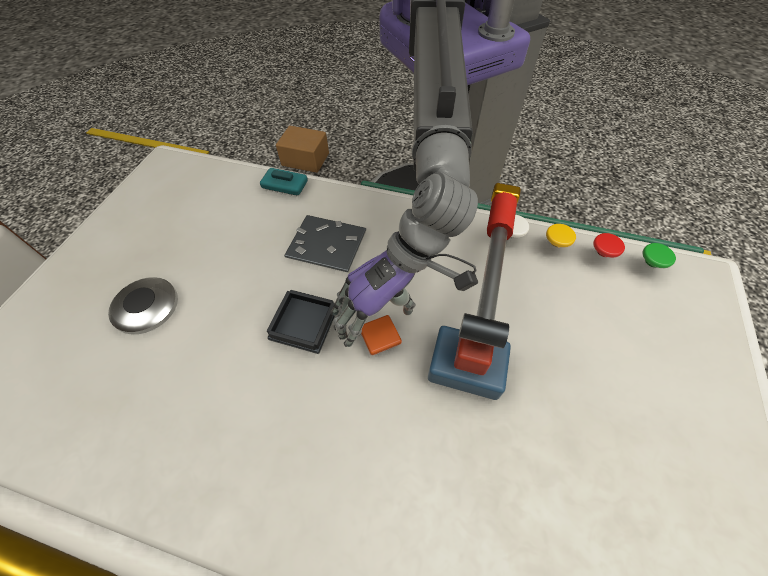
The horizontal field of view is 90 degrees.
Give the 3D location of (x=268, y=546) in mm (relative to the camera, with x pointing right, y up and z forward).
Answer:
(-156, -350, 515)

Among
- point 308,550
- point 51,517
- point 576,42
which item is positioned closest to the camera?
point 308,550

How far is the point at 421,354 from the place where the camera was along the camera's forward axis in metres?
0.665

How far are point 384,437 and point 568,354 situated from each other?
0.349 metres

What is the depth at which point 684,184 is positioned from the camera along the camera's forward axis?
2.005 m

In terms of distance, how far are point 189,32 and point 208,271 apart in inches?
125.70

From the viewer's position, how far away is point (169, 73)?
8.713 feet

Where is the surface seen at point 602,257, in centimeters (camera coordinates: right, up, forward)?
(44.7, 6.2, 77.8)

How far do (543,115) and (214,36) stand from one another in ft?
8.310

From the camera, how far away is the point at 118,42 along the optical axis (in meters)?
2.908

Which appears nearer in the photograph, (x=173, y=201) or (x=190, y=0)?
(x=173, y=201)

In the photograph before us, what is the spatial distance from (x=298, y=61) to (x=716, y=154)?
2.695 meters

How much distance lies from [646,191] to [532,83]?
1.101 m

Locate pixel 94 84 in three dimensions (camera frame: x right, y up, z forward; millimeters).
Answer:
(-1968, 1383, 2587)

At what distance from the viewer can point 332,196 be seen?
881 mm

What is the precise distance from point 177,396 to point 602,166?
2284 millimetres

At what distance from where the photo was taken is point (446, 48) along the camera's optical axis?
54.0 cm

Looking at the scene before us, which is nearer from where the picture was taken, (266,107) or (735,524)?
(735,524)

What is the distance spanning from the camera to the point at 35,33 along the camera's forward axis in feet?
9.843

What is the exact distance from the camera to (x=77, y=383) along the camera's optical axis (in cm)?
64.2

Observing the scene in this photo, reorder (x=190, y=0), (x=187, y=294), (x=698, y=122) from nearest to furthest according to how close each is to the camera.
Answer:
(x=187, y=294)
(x=698, y=122)
(x=190, y=0)

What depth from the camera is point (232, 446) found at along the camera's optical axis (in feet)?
1.921

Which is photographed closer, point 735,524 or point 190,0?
point 735,524
